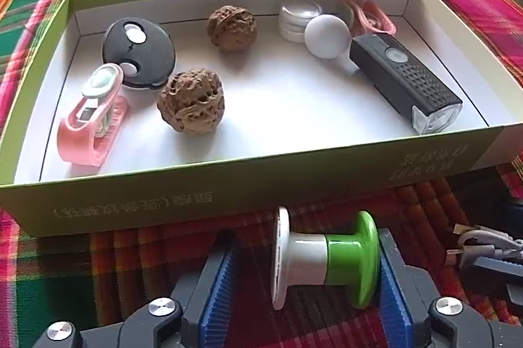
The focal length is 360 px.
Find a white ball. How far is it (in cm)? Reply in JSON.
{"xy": [327, 37], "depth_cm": 19.3}
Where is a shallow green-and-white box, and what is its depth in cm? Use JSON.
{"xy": [304, 128], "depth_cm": 16.8}
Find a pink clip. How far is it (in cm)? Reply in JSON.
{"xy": [86, 131], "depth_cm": 12.2}
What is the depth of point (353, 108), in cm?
18.1
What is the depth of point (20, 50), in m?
0.181
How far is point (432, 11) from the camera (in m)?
0.221
